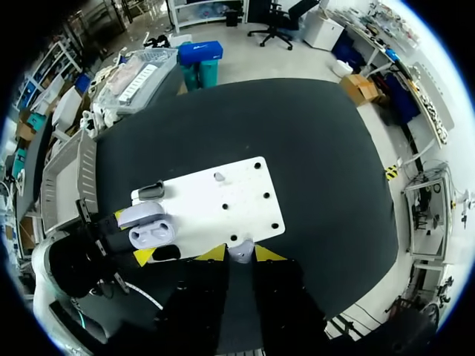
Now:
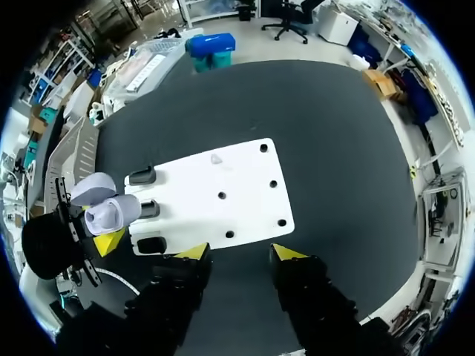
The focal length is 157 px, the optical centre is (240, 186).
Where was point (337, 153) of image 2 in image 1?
[318, 166]
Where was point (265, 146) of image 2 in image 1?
[258, 164]
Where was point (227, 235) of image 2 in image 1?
[232, 238]
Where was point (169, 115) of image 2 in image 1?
[170, 133]
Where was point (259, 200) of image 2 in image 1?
[256, 209]
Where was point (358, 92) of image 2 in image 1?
[338, 107]
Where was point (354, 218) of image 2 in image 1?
[334, 219]
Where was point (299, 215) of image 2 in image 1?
[289, 219]
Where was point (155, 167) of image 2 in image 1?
[164, 183]
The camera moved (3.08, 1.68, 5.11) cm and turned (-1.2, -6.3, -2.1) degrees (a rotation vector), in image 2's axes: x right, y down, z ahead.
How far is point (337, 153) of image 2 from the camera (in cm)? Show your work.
Match in image 1: (318, 166)
Lens distortion: too large to triangulate
Estimated depth: about 25.2 cm
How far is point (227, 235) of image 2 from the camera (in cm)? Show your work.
Match in image 1: (232, 238)
Lens distortion: small
With the camera's turn undone = (232, 238) rotated by (1.2, 6.3, 2.1) degrees = (247, 234)
Disparity in x = 247 - 227 = 20 px
Pixels from centre = 247 - 240 = 7 px
Depth = (focal length * move right - pixels from centre * move ahead) / disparity = (157 * 3.08 - 7 * 5.11) / 20 = (483.56 - 35.77) / 20 = 447.79 / 20 = 22.4 cm
